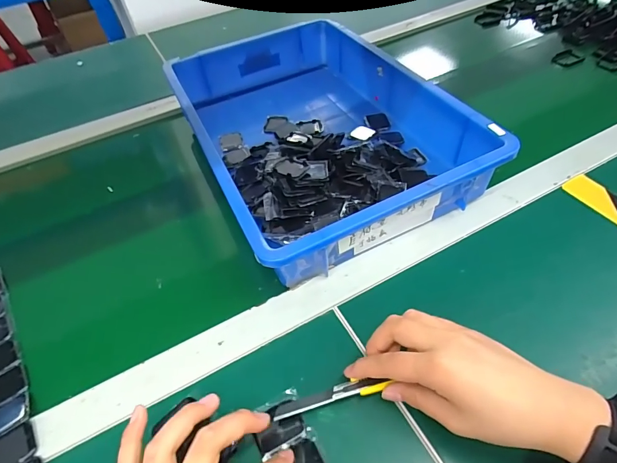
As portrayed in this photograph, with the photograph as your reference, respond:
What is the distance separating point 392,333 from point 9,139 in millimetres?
666

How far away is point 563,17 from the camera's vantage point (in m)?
0.754

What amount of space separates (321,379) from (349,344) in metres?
0.039

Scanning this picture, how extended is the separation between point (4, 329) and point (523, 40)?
0.922m

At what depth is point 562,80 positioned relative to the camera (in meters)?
0.652

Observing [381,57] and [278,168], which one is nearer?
[278,168]

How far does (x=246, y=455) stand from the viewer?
0.295 m

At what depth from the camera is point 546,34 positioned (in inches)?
29.17

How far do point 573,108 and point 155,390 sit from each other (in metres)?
0.719

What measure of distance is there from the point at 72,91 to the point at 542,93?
2.691 feet

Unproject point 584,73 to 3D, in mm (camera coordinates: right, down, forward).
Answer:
(458, -262, 638)

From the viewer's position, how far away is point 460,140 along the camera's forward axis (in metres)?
0.456

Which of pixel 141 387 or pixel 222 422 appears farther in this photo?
pixel 141 387

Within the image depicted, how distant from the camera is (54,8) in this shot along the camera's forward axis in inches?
80.61

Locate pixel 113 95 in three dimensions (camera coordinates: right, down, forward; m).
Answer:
(-0.365, -0.254, 0.720)

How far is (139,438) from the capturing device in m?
0.260

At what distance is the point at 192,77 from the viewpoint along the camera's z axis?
611mm

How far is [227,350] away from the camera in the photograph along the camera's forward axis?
13.95 inches

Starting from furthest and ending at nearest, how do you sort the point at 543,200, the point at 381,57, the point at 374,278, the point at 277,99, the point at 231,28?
the point at 231,28, the point at 277,99, the point at 381,57, the point at 543,200, the point at 374,278

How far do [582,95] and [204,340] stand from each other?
0.679 m

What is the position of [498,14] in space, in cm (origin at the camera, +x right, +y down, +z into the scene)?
(39.5, -45.2, 79.9)

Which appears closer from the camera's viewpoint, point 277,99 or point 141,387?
point 141,387

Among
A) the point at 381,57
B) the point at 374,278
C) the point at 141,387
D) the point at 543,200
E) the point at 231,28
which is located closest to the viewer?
the point at 141,387
